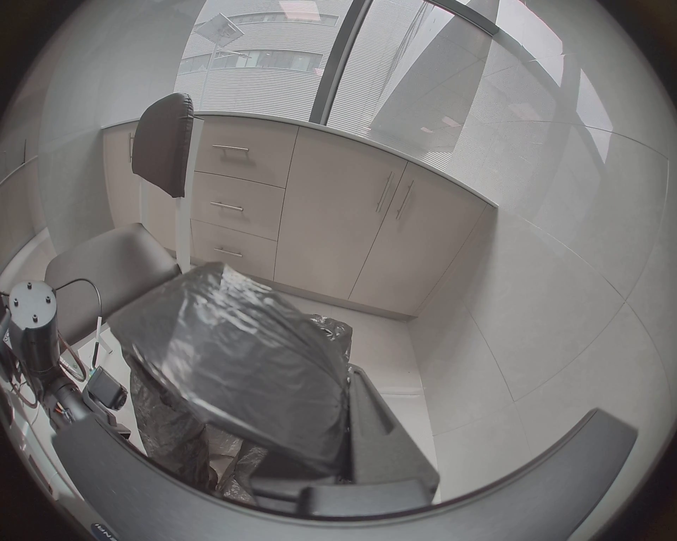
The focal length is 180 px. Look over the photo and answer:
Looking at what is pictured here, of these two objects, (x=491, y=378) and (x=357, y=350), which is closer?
(x=491, y=378)

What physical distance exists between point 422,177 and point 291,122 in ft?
1.54

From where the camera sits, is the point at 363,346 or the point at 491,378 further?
the point at 363,346

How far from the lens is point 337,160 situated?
1.791ft

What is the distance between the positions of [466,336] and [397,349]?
1.226ft

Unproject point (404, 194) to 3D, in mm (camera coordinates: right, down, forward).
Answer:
(237, -273, 596)

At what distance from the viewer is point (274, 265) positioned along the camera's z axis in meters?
0.81

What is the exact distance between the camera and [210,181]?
1.928 feet

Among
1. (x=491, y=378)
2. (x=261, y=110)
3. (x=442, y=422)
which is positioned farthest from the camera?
(x=261, y=110)

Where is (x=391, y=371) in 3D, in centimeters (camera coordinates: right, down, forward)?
(24.8, 46.4, 76.7)

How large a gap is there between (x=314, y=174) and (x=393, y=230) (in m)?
0.36

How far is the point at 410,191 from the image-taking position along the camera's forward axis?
58.7cm

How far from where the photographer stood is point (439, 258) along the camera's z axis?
28.92 inches

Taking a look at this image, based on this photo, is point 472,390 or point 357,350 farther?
point 357,350

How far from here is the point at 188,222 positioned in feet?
1.04

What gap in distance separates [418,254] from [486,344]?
0.44 m

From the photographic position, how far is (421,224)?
657 millimetres

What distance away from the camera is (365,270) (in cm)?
79.8

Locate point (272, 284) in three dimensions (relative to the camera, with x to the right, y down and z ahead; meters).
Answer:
(-0.356, 0.071, 0.947)

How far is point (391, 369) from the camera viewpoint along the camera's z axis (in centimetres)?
77.4

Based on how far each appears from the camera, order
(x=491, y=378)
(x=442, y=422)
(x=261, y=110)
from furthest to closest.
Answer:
(x=261, y=110) > (x=442, y=422) > (x=491, y=378)

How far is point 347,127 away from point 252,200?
0.70 metres

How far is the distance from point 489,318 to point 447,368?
0.893ft
